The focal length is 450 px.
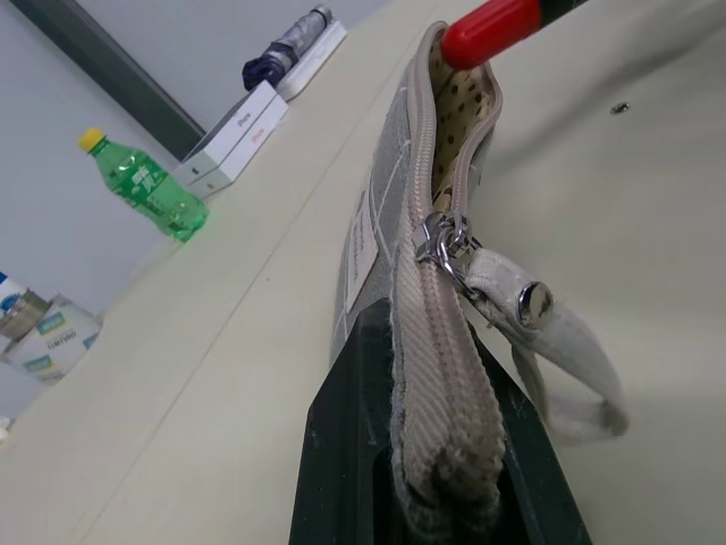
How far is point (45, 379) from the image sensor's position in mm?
485

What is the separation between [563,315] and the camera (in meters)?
0.073

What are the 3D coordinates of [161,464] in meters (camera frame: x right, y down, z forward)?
(-0.108, 0.102, 0.240)

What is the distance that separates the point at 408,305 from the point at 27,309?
53.8 cm

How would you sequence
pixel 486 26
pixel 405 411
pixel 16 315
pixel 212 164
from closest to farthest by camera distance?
1. pixel 405 411
2. pixel 486 26
3. pixel 16 315
4. pixel 212 164

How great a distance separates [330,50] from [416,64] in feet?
2.144

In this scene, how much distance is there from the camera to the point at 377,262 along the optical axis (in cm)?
11.3

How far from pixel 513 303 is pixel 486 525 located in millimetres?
30

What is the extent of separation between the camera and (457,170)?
105 millimetres

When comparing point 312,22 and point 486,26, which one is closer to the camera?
point 486,26

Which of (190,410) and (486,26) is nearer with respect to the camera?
(486,26)

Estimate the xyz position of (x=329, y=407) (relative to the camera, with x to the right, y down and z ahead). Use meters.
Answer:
(-0.005, 0.019, 0.066)

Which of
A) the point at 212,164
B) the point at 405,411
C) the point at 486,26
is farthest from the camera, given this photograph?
the point at 212,164

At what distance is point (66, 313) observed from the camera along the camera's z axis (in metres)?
0.489

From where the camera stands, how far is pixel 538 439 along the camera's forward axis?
62 mm

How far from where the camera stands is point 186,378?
0.292m

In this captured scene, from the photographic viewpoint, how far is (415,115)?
4.56 inches

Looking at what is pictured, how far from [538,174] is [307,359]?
136mm

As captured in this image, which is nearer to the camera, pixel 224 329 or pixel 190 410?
pixel 190 410

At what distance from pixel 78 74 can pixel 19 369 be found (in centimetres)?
62.1

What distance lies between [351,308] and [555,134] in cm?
14.5

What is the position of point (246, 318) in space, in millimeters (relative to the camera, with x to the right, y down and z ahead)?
(-76, 27, 294)

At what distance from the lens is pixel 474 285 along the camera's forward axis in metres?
0.069
